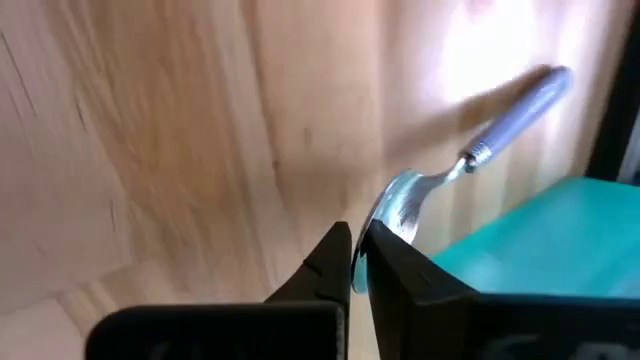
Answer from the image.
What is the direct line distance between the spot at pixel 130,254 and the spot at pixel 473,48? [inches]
5.9 inches
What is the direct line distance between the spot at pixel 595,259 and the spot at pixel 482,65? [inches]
4.3 inches
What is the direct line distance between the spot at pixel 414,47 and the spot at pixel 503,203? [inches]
4.9 inches
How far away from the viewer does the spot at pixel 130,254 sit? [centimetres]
9.7 centimetres
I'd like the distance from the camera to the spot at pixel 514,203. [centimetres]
20.3 centimetres
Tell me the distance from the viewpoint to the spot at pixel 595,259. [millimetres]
157 millimetres
